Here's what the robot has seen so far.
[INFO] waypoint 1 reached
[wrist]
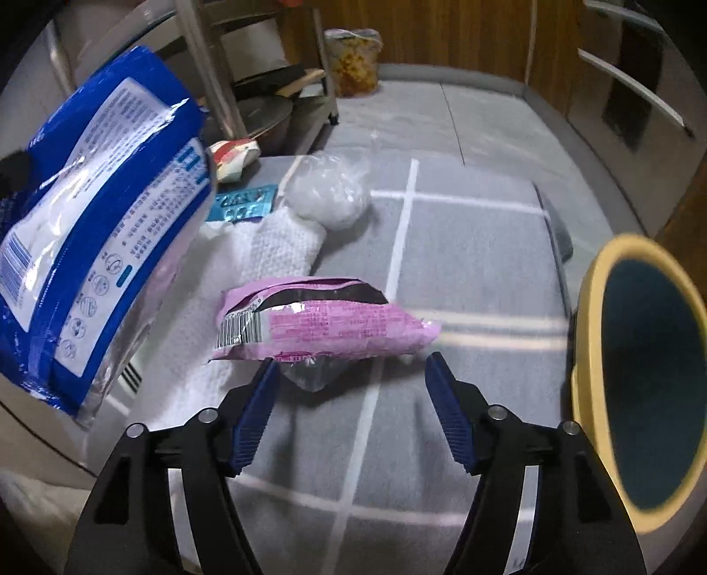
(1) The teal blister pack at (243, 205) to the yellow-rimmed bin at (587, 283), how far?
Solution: The teal blister pack at (243, 205) and the yellow-rimmed bin at (587, 283) sit about 12 inches from each other.
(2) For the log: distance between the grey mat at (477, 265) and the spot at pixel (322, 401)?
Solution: Measured point to point, the grey mat at (477, 265) and the spot at pixel (322, 401) are 6 inches apart.
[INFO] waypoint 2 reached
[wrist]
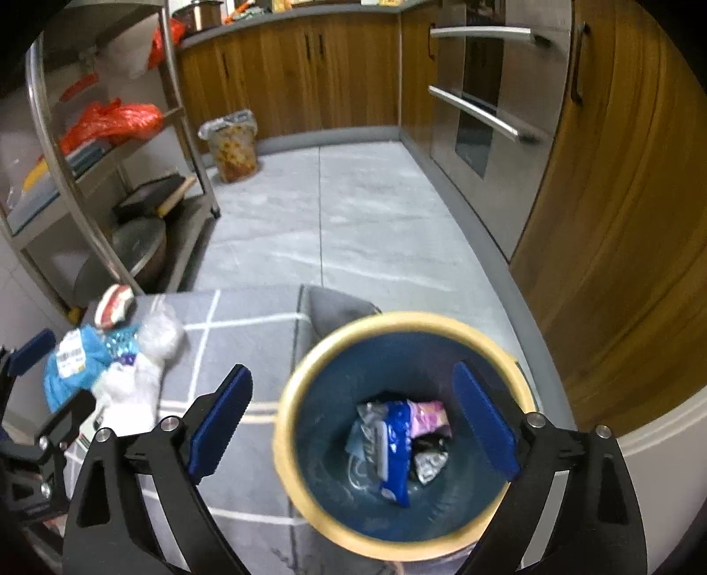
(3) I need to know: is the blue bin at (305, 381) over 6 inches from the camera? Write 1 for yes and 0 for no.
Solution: 1
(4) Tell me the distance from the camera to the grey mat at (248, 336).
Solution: The camera depth at the grey mat at (248, 336) is 13 inches.
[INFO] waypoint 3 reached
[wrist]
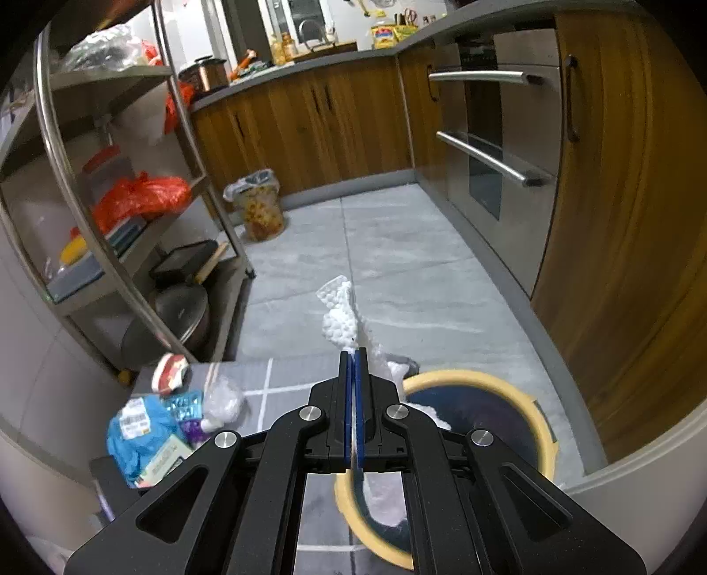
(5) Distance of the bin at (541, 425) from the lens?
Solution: The bin at (541, 425) has a depth from the camera of 10 inches.
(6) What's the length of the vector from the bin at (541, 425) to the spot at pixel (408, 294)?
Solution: The distance from the bin at (541, 425) to the spot at pixel (408, 294) is 24 inches.
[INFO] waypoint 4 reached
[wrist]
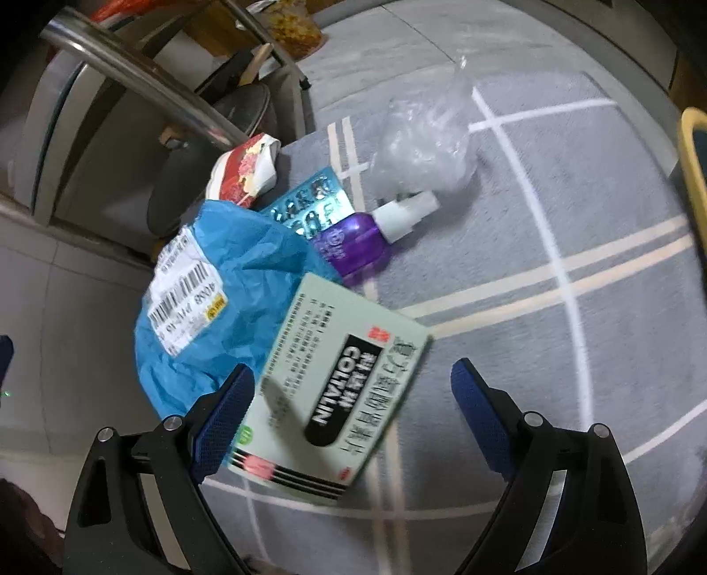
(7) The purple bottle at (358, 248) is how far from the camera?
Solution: In this image, the depth of the purple bottle at (358, 248) is roughly 6 inches.
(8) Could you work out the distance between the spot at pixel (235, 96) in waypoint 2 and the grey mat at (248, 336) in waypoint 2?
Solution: The 3D distance between the spot at pixel (235, 96) in waypoint 2 and the grey mat at (248, 336) in waypoint 2 comes to 52 inches.
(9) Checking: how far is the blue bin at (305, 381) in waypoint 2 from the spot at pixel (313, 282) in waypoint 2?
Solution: The segment joining the blue bin at (305, 381) in waypoint 2 and the spot at pixel (313, 282) in waypoint 2 has a length of 18 inches.
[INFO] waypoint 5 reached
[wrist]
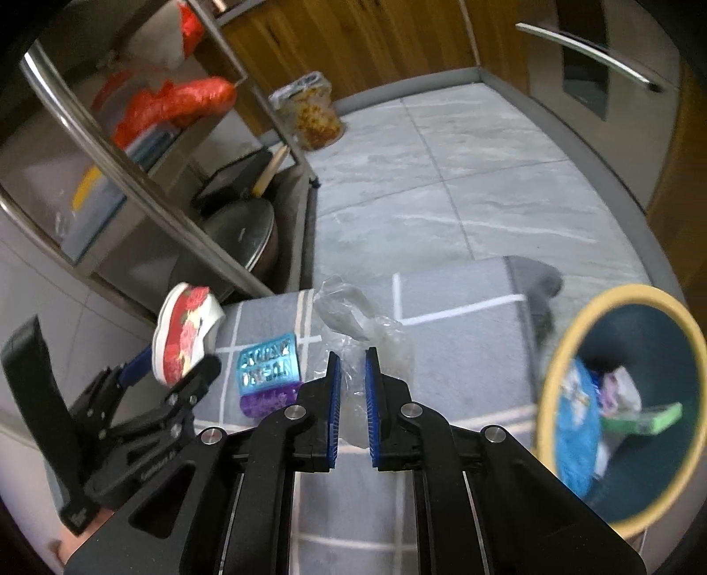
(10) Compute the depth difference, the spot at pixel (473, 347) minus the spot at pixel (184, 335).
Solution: Relative to the camera, the spot at pixel (473, 347) is deeper than the spot at pixel (184, 335) by 3 inches.
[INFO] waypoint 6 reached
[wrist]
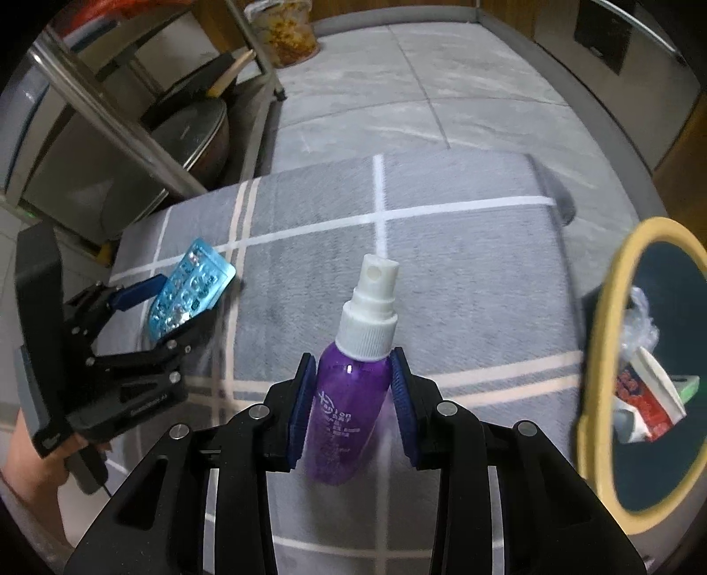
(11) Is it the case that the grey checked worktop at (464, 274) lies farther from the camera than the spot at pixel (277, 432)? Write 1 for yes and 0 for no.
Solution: 1
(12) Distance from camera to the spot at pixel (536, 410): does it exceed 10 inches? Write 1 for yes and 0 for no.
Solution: 0
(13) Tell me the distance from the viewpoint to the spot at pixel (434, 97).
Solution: Judging by eye, the spot at pixel (434, 97) is 21 inches from the camera.
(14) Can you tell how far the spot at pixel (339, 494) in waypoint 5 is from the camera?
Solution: The spot at pixel (339, 494) in waypoint 5 is at a depth of 9 inches.
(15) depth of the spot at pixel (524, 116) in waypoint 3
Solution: The z-distance from the camera to the spot at pixel (524, 116) in waypoint 3 is 15 inches.
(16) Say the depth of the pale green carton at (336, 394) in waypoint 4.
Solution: The depth of the pale green carton at (336, 394) in waypoint 4 is 5 inches.
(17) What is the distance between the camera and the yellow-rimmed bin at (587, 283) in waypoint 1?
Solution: The distance from the camera to the yellow-rimmed bin at (587, 283) in waypoint 1 is 5 inches.
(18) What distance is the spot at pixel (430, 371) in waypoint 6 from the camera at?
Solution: The distance between the lens and the spot at pixel (430, 371) in waypoint 6 is 6 inches.
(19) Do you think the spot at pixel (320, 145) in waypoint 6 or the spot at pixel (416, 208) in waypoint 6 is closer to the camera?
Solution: Comparing the spot at pixel (320, 145) in waypoint 6 and the spot at pixel (416, 208) in waypoint 6, the smaller distance from the camera belongs to the spot at pixel (416, 208) in waypoint 6.
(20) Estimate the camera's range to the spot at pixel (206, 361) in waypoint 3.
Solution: The spot at pixel (206, 361) in waypoint 3 has a depth from the camera of 25 inches.
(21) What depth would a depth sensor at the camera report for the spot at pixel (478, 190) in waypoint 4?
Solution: The estimated depth of the spot at pixel (478, 190) in waypoint 4 from the camera is 6 inches.
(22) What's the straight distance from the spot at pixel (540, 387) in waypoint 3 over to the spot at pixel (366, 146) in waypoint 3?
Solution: From the spot at pixel (540, 387) in waypoint 3 to the spot at pixel (366, 146) in waypoint 3 it is 52 inches.
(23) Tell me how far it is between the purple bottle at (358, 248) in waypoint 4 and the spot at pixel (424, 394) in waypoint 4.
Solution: The segment joining the purple bottle at (358, 248) in waypoint 4 and the spot at pixel (424, 394) in waypoint 4 has a length of 4 inches.
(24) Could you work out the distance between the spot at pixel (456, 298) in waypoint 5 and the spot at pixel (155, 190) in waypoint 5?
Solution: Measured point to point, the spot at pixel (456, 298) in waypoint 5 and the spot at pixel (155, 190) in waypoint 5 are 15 inches apart.
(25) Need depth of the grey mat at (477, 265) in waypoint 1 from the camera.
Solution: Judging by eye, the grey mat at (477, 265) in waypoint 1 is 7 inches from the camera.
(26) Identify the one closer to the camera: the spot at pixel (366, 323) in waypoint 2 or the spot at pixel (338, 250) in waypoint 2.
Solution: Between the spot at pixel (366, 323) in waypoint 2 and the spot at pixel (338, 250) in waypoint 2, the one closer to the camera is the spot at pixel (366, 323) in waypoint 2.
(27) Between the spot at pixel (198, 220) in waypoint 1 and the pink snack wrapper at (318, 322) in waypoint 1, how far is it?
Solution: The pink snack wrapper at (318, 322) in waypoint 1 and the spot at pixel (198, 220) in waypoint 1 are 3 inches apart.
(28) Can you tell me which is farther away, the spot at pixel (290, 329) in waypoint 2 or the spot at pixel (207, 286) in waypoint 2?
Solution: Between the spot at pixel (290, 329) in waypoint 2 and the spot at pixel (207, 286) in waypoint 2, the one lying at greater depth is the spot at pixel (207, 286) in waypoint 2.
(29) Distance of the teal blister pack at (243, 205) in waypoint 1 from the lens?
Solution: The teal blister pack at (243, 205) in waypoint 1 is at a depth of 10 inches.
